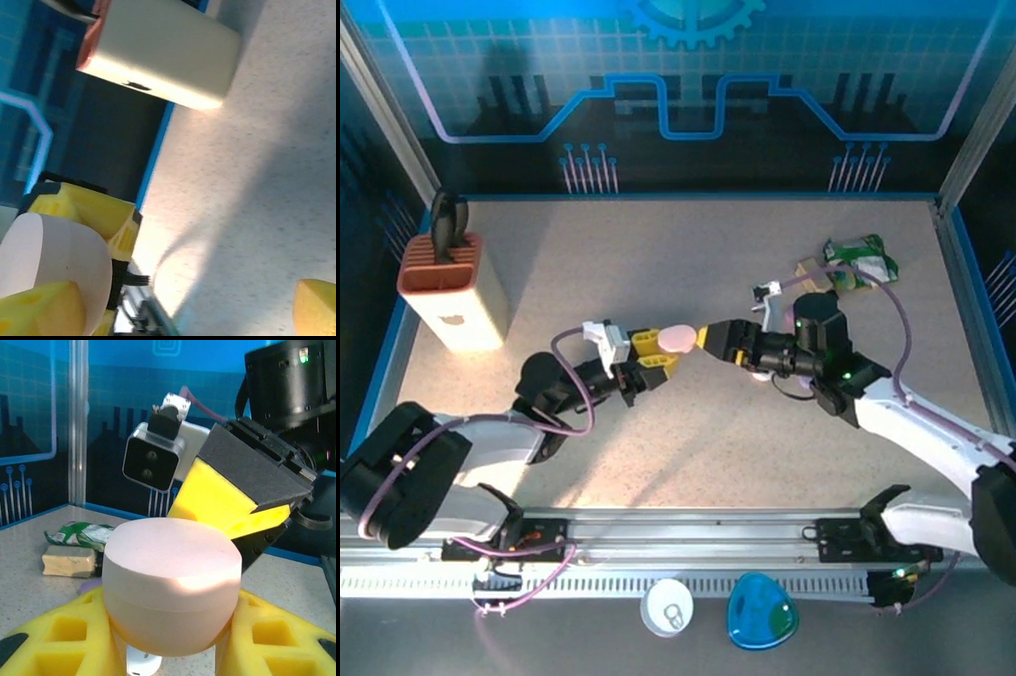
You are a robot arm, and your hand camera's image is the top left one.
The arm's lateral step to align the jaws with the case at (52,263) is 4cm to the left.
